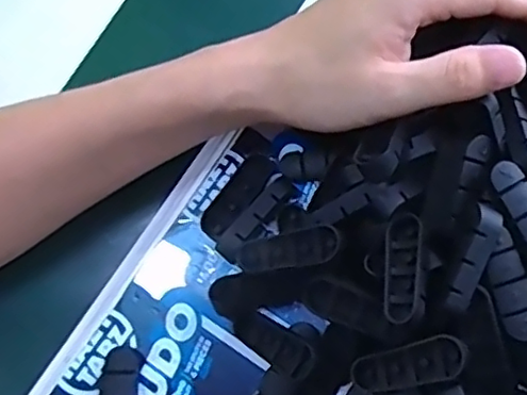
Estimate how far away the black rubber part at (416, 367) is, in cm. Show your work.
Edge pixels: (351, 377), (467, 353)
Actual span: about 4.9 cm
Apparent span = sqrt((467 - 351)^2 + (377 - 353)^2) = 118 px
Focal length: about 630 px
Distance = focal length * actual span / apparent span = 630 * 4.9 / 118 = 26.2 cm
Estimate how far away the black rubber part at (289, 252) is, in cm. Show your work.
Edge pixels: (236, 260), (342, 242)
Actual span: about 4.9 cm
Apparent span = sqrt((342 - 236)^2 + (260 - 242)^2) = 108 px
Distance = focal length * actual span / apparent span = 630 * 4.9 / 108 = 28.6 cm
